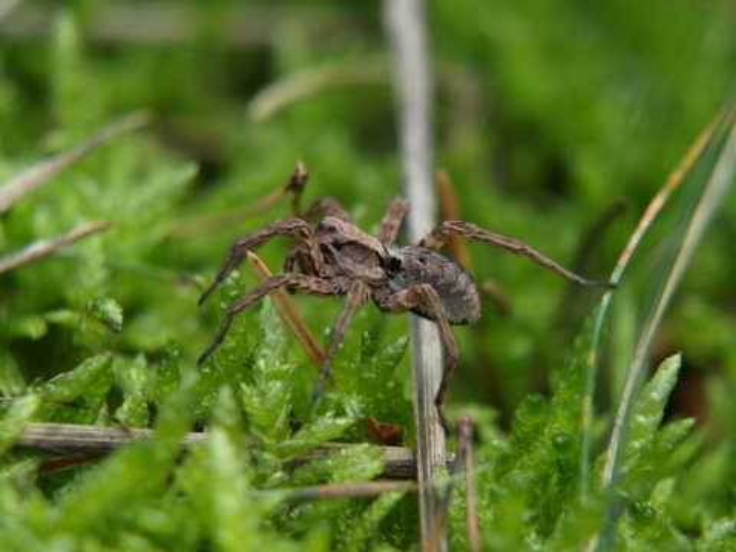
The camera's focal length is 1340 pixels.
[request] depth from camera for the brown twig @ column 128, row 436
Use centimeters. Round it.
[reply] 7
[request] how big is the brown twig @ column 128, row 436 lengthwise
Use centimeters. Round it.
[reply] 2
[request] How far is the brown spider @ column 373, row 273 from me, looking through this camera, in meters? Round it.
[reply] 0.09
